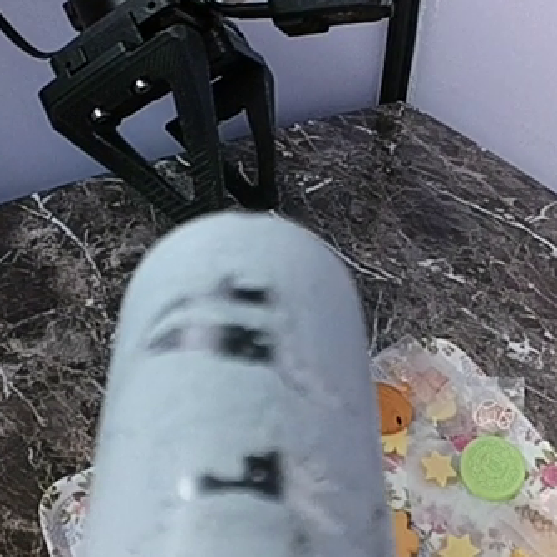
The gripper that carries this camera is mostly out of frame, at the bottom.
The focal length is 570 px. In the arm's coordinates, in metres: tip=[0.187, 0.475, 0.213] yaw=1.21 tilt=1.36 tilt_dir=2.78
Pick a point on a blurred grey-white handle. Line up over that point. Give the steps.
Blurred grey-white handle: pixel (235, 429)
Where the gripper would land: (235, 551)
Gap right in the picture ~ -0.001 m
Gap up in the picture ~ -0.003 m
Picture right, in the arm's axes = (cos(yaw), sin(yaw)) = (cos(1.21), sin(1.21)) = (0.353, 0.936)
Picture up, in the arm's axes = (-sin(yaw), cos(yaw)) = (-0.936, 0.353)
Move = gap right * picture right + gap up * picture up = -0.001 * (0.353, 0.936) + (-0.003) * (-0.936, 0.353) = (0.002, -0.002) m
Target = tip + move = (0.187, 0.475) + (0.002, -0.002) = (0.189, 0.473) m
Length of the move = sqrt(0.002**2 + (-0.002)**2) = 0.003 m
Lined up before moving (within 0.02 m)? 0.003 < 0.02, so yes
